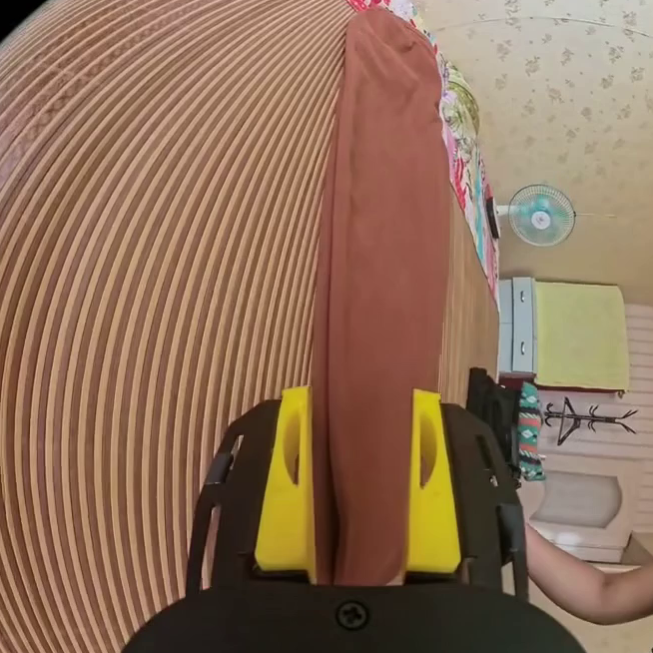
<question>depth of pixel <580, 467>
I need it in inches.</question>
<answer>65.0 in.</answer>
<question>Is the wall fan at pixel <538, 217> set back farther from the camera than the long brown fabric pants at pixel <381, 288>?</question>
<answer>Yep</answer>
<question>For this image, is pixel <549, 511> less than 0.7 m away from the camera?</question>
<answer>Nope</answer>
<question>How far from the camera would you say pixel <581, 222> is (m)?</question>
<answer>It's 1.328 m away.</answer>
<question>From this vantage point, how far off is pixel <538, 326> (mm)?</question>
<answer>Roughly 2003 mm.</answer>
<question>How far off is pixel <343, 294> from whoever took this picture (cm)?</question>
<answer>Around 27.1 cm.</answer>
